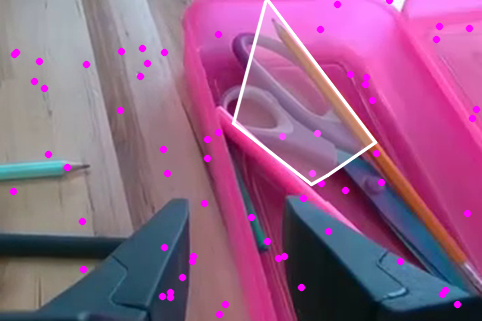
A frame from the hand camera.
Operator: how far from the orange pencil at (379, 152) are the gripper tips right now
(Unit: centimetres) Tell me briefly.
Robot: Estimated at 16cm.
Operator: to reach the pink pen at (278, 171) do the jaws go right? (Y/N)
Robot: Y
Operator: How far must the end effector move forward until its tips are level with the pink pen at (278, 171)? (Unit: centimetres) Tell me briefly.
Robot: The pink pen at (278, 171): 11cm.
